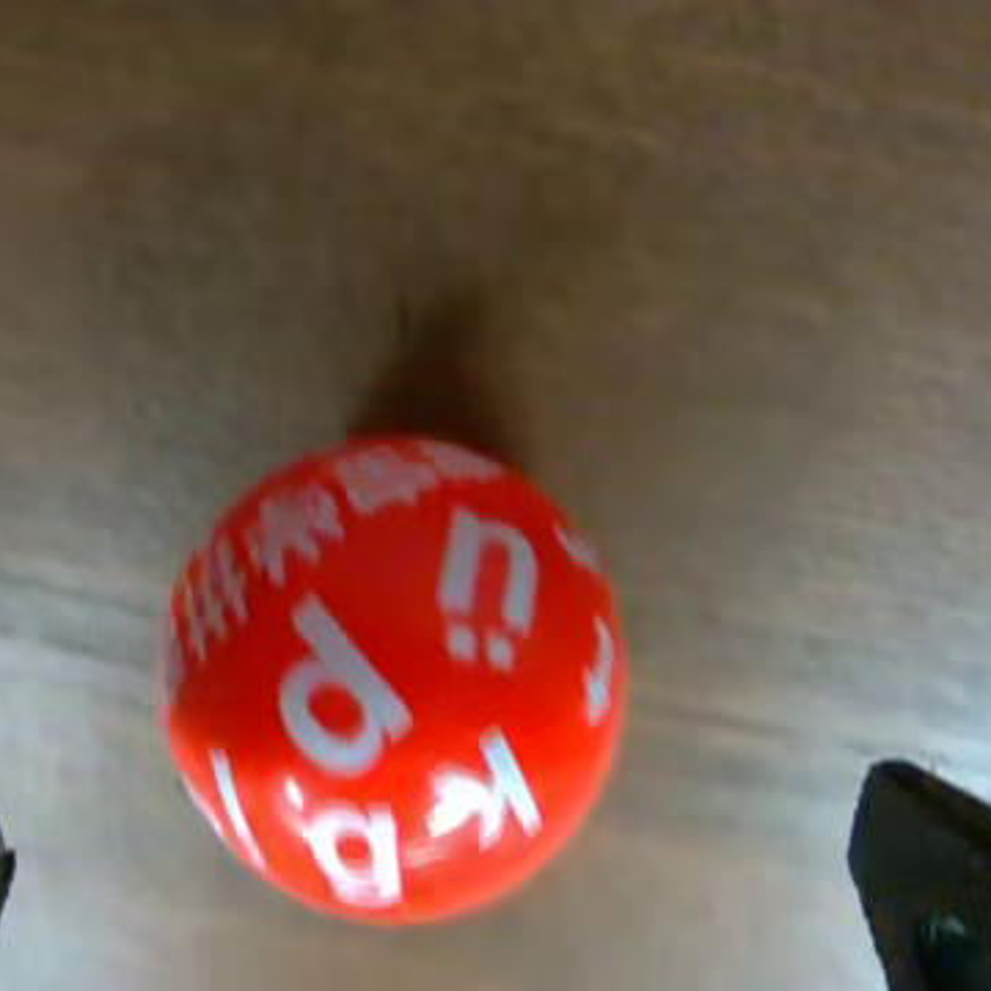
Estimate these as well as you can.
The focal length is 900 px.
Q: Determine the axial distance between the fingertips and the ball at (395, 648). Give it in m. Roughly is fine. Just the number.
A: 0.01
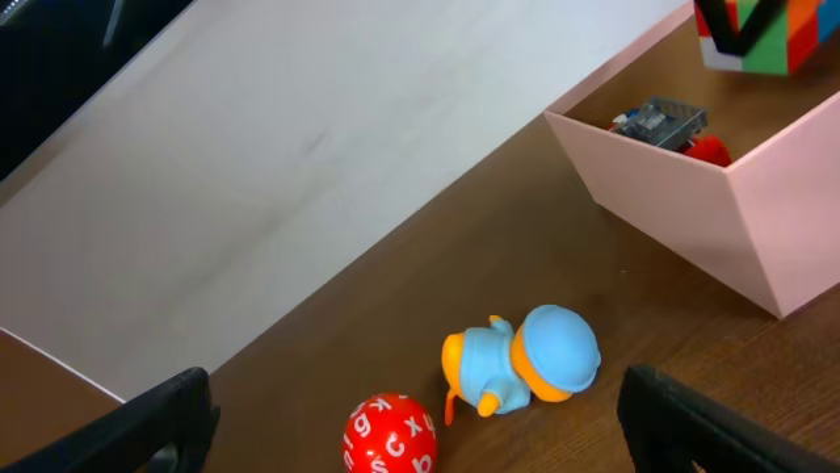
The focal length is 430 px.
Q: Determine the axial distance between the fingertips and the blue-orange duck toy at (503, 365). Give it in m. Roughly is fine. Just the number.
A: 0.14
